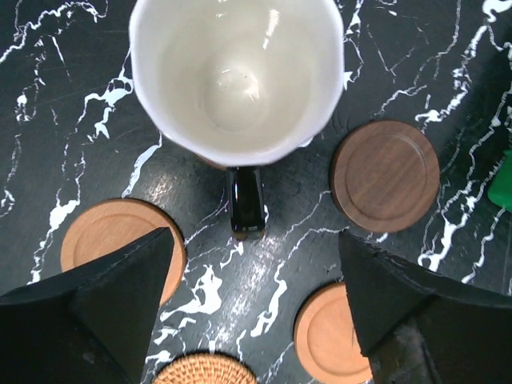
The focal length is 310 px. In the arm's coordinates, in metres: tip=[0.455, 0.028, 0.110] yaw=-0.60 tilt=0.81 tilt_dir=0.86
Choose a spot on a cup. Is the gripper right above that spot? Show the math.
Cup: pixel (238, 78)
Spot straight below the gripper: (240, 212)
Offset right in the image: about -0.003 m
Offset up in the image: about 0.095 m
Image right, in the arm's axes = (cos(yaw), sin(yaw)) = (cos(-0.60), sin(-0.60)) = (0.825, -0.565)
Image up, in the arm's axes = (-sin(yaw), cos(yaw)) = (0.565, 0.825)
Move = offset right * image right + offset up * image up = -0.003 * (0.825, -0.565) + 0.095 * (0.565, 0.825) = (0.051, 0.080) m
Target = tip + move = (0.455, 0.028) + (0.051, 0.080) = (0.506, 0.108) m
Length of the move = sqrt(0.051^2 + 0.080^2) = 0.095 m
Lined up (within 0.02 m)? 0.095 >= 0.02, so no
